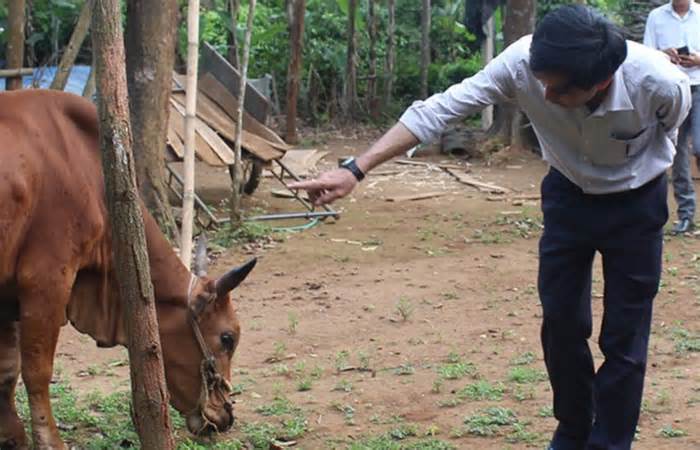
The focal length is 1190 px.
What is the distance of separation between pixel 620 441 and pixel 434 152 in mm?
12266

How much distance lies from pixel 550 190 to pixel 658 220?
43 centimetres

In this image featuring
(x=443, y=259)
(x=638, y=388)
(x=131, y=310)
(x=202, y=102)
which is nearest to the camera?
(x=131, y=310)

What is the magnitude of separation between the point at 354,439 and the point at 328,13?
53.6 feet

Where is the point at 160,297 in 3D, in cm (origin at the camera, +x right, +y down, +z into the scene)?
(-86, 33, 536)

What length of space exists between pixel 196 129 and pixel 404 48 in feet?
34.9

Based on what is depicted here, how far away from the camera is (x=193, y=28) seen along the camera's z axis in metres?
7.20

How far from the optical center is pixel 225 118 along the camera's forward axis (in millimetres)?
12055

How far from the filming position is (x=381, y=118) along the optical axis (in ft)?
65.1

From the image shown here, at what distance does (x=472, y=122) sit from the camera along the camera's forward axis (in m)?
19.1

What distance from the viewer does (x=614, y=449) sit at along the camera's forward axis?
452cm

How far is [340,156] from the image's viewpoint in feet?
54.7

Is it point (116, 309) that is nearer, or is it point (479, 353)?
point (116, 309)

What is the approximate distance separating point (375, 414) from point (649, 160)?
81.7 inches

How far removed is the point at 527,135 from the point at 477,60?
5.03 m

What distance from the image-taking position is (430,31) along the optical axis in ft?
69.8

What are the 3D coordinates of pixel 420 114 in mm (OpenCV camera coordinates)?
(256, -401, 4305)

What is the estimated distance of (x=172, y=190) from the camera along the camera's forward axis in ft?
37.9

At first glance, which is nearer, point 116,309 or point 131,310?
point 131,310

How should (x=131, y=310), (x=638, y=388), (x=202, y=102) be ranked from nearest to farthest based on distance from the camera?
(x=131, y=310)
(x=638, y=388)
(x=202, y=102)

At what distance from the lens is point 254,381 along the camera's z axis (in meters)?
6.50

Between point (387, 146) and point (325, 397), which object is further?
point (325, 397)

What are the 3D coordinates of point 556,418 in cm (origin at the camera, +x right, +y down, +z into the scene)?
(84, 79, 484)
